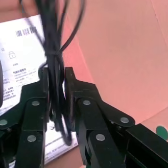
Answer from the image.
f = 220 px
(1) Tell me the distance from the viewpoint to pixel (122, 130). Give it in mm.
Solution: about 102 millimeters
(2) Please tell me the depth of pixel (86, 74) as seen from the camera. Give it in mm.
Solution: about 310 millimeters
(3) Which of pixel (21, 17) or pixel (82, 106) is the shorter distance from the camera?
Solution: pixel (82, 106)
(4) Report the depth difference of pixel (38, 48) with respect to pixel (134, 161). Give it in mm.
Solution: about 228 millimeters
(5) What depth does the camera see pixel (54, 34) at in mm?
Solution: about 137 millimeters
